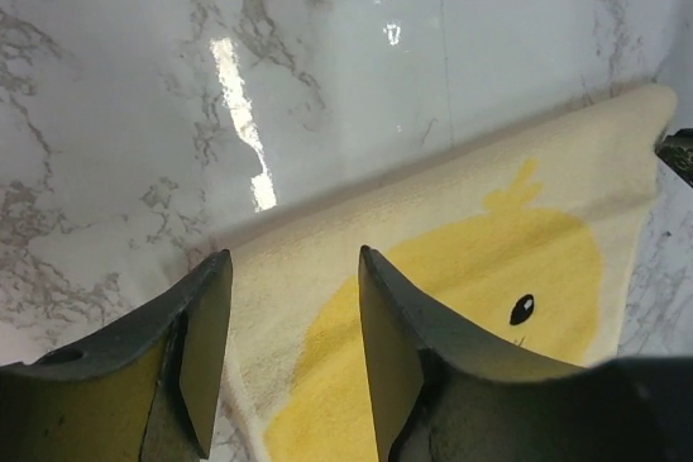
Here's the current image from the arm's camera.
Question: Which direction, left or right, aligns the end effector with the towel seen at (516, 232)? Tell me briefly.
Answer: Right for the towel seen at (516, 232).

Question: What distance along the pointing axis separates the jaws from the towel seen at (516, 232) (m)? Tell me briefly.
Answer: Approximately 0.059 metres.

